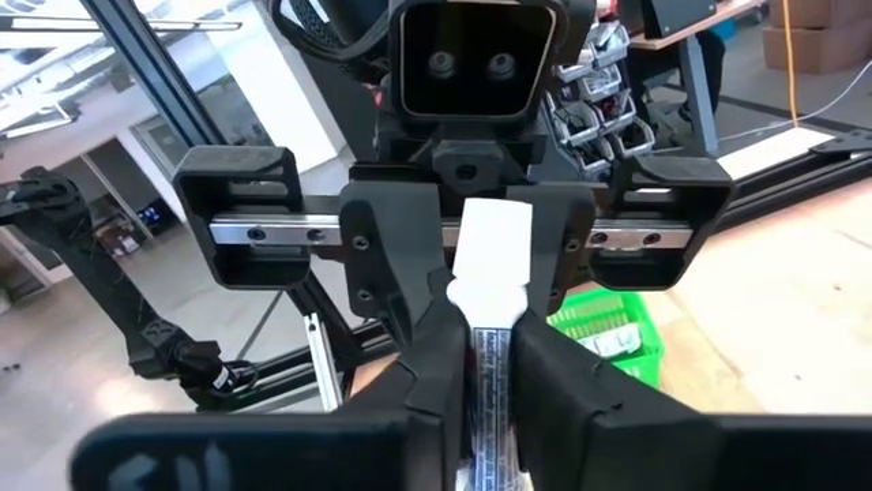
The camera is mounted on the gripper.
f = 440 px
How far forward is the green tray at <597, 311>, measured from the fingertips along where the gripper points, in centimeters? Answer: 32.6 cm.
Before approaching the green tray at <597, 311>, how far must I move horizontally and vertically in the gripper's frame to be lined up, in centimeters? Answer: 16.0 cm right, 17.4 cm down.
